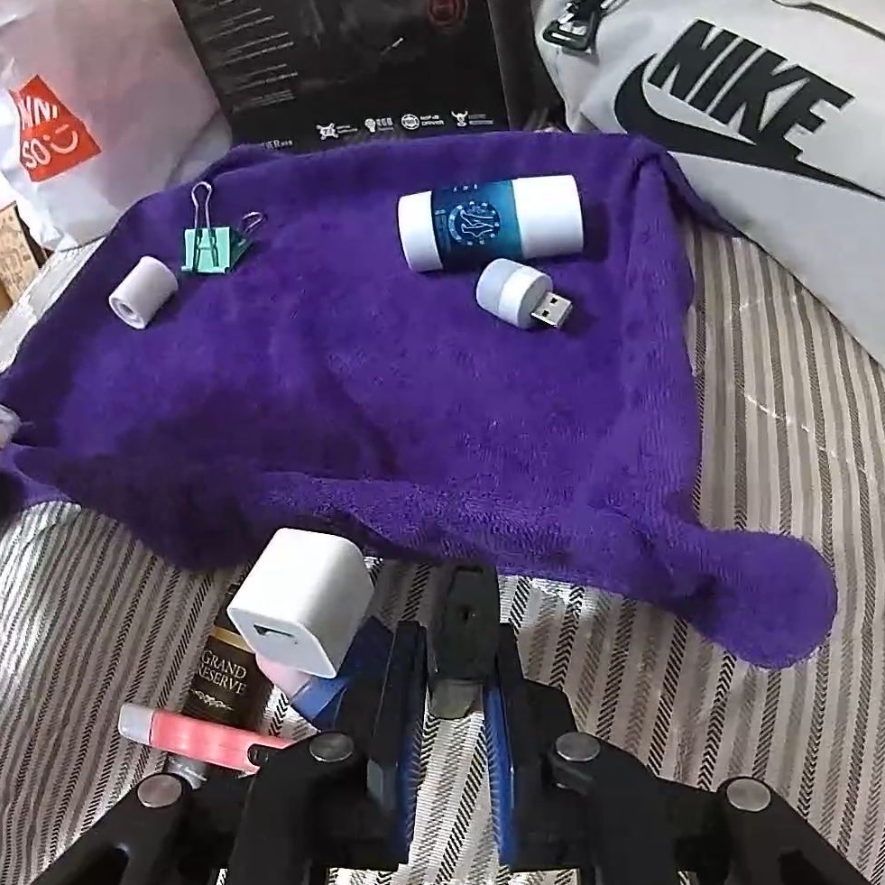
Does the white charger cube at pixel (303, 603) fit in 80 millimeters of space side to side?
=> yes
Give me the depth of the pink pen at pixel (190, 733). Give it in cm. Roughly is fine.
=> 14
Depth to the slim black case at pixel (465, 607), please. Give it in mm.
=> 113
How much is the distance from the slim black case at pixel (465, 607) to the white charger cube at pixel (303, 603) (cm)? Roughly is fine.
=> 4
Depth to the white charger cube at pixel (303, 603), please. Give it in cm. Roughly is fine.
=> 13
